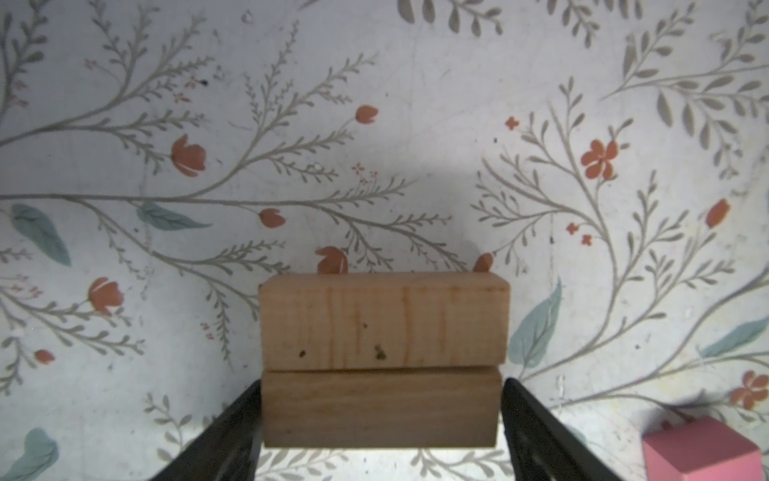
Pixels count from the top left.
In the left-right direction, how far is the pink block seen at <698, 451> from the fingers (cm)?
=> Looks like 11.2cm to the right.
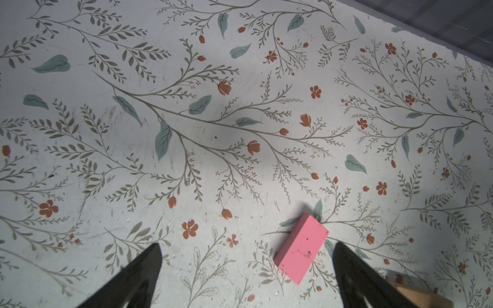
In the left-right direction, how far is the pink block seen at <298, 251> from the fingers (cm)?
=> Looks like 5.4cm to the right.
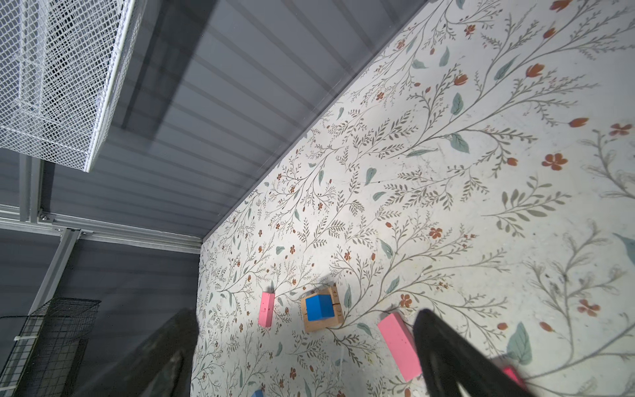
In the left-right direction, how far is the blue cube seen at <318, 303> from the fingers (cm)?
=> Looks like 2.1cm to the right.
